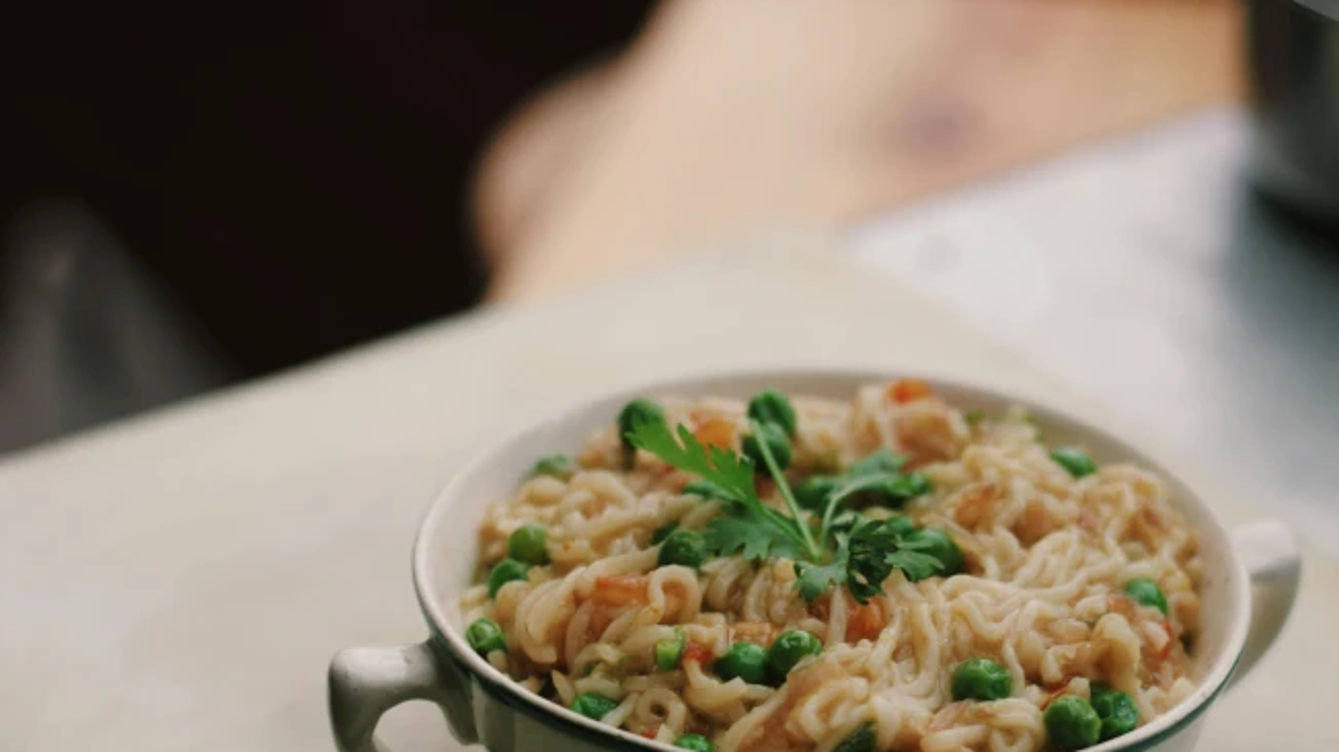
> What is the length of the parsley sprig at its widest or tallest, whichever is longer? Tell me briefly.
Around 0.056 metres long.
